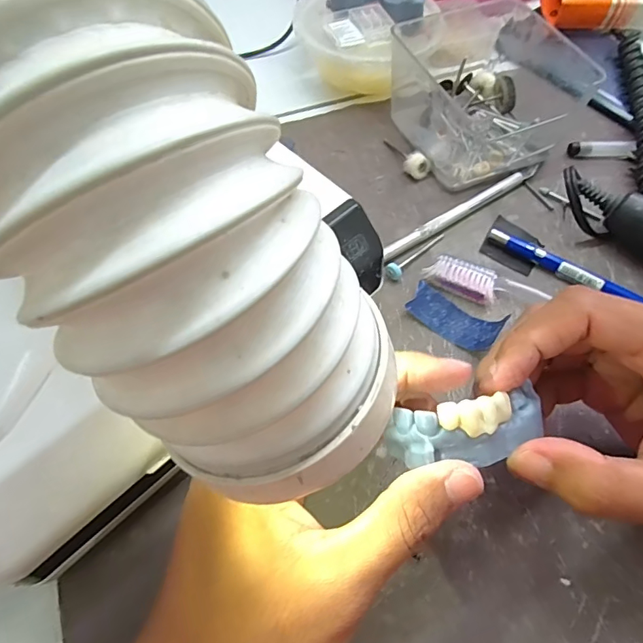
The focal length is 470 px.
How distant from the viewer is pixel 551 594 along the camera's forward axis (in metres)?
0.19

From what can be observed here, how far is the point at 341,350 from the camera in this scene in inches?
3.72

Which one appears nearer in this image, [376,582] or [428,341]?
[376,582]

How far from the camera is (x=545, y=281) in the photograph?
0.879 feet

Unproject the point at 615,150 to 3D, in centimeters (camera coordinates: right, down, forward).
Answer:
(20.2, -11.8, 31.2)

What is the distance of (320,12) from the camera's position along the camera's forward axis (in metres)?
0.33

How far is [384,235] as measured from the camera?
280 millimetres

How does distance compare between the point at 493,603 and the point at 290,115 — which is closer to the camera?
the point at 493,603

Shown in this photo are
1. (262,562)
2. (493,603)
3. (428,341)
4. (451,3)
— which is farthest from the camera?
(451,3)

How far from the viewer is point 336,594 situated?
0.13 meters

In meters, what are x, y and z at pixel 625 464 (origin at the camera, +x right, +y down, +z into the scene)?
(0.100, 0.047, 0.151)

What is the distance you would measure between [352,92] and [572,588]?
329mm

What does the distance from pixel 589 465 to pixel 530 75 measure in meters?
0.32

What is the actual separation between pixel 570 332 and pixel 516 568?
4.43 inches

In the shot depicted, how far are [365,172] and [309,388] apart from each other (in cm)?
24.8

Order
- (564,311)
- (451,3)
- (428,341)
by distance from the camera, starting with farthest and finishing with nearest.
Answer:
(451,3) → (428,341) → (564,311)

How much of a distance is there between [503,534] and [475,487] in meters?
0.08

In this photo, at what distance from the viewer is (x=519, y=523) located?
0.679 feet

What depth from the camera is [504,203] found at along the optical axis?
0.30 m

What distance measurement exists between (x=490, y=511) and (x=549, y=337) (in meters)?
0.10

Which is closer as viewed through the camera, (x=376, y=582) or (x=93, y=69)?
(x=93, y=69)

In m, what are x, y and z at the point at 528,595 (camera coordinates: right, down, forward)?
(0.088, 0.115, 0.194)

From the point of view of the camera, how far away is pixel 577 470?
0.489ft
